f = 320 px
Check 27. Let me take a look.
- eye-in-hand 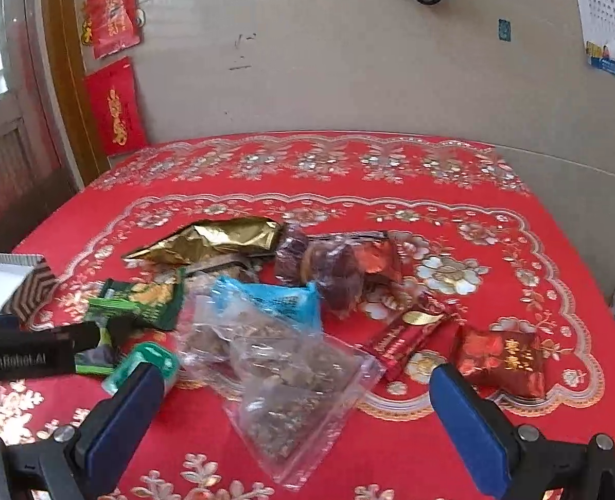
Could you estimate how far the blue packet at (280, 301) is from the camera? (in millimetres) approximately 216 mm
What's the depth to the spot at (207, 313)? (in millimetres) approximately 205 mm
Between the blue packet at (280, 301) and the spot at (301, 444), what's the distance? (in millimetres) approximately 97 mm
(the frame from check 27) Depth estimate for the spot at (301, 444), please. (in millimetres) approximately 159 mm
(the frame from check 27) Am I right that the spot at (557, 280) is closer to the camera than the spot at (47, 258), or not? yes
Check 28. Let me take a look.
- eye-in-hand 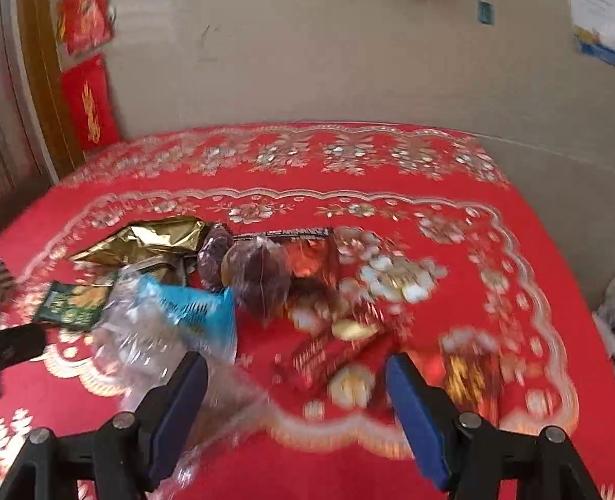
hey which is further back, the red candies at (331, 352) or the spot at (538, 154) the spot at (538, 154)
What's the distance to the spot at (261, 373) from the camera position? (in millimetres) approximately 188 mm
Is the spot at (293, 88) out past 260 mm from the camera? yes
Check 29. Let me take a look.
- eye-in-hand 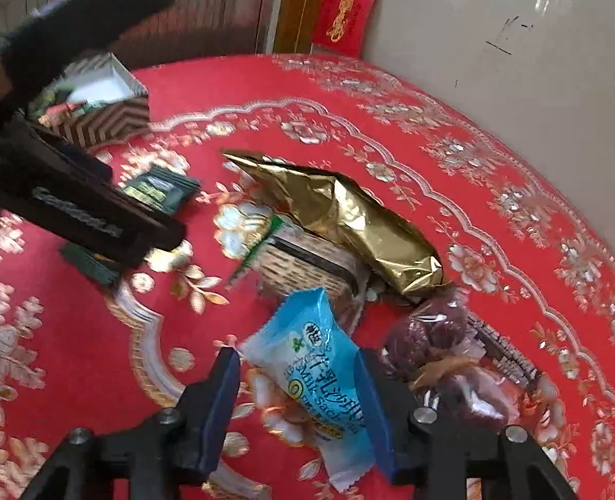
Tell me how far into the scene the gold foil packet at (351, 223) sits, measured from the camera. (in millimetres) approximately 178 mm
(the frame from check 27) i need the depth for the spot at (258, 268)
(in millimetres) approximately 297 mm
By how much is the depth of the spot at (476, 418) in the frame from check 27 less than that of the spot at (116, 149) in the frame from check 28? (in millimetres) 557 mm
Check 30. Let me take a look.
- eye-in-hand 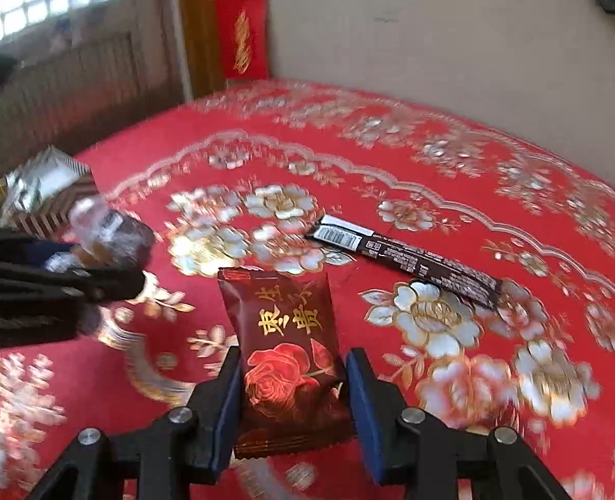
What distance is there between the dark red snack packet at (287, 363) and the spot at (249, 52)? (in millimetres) approximately 783 mm
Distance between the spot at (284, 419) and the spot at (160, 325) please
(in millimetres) approximately 123 mm
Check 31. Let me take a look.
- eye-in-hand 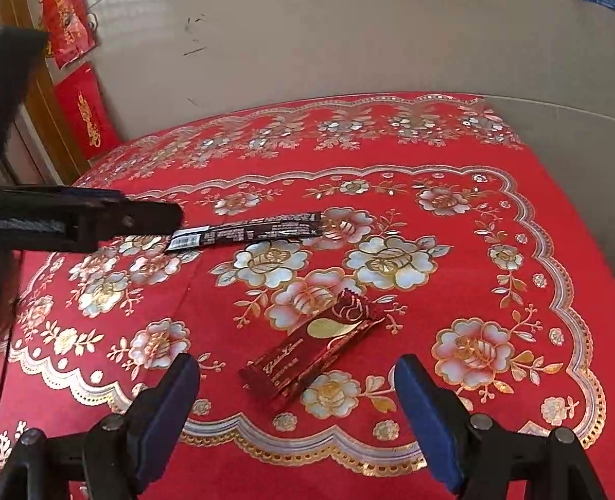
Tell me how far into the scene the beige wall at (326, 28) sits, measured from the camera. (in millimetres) approximately 477 mm
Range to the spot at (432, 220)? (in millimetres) approximately 243 mm
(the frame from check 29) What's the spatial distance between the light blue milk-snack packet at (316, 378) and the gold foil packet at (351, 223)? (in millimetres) approximately 93 mm
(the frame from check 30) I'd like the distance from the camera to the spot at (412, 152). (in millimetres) approximately 353 mm
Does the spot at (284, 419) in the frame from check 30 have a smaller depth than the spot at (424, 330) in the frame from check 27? yes
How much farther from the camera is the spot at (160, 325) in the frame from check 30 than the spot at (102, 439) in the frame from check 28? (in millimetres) 122 mm
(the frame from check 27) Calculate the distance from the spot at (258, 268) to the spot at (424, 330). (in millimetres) approximately 161 mm
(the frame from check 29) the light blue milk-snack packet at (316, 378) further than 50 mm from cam yes
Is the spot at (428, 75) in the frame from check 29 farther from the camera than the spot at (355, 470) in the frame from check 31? yes
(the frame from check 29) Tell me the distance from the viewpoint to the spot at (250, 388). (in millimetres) approximately 136 mm
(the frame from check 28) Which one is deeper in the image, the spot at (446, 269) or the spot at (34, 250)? the spot at (34, 250)
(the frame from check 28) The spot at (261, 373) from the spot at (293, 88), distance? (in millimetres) approximately 567 mm
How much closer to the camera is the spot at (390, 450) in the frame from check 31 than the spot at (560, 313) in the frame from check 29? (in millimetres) 88 mm
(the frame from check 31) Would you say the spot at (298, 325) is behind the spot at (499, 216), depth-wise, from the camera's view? no
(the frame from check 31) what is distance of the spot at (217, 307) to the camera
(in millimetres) approximately 216 mm
